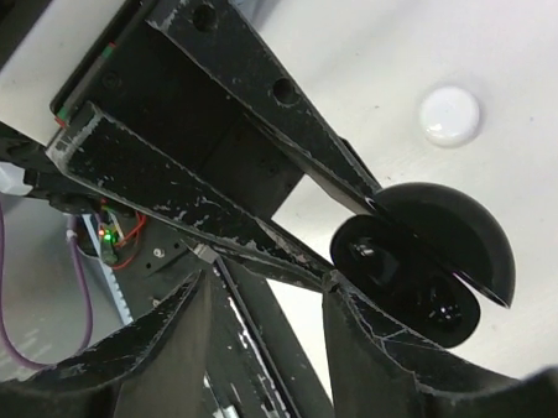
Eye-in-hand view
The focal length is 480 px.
> what is distance of pixel x=198, y=183 to the camera
A rough figure will do.
0.15 m.
> what is distance of pixel x=129, y=189 to the camera
A rough figure will do.
0.14 m.
> what is distance of pixel x=454, y=264 to the camera
A rough figure will do.
0.12 m.
> what is distance of pixel x=323, y=92 to the camera
A rough figure will do.
0.47 m.
> what is distance of pixel x=171, y=366 to the camera
A rough figure will do.
0.09 m.
> what is distance of pixel x=135, y=152 to the camera
A rough figure will do.
0.14 m.
> For this image, determine the depth of pixel x=381, y=26. A rough figure will do.
0.46 m.
> dist pixel x=135, y=152 to pixel x=171, y=366? A rough figure will do.
0.07 m.
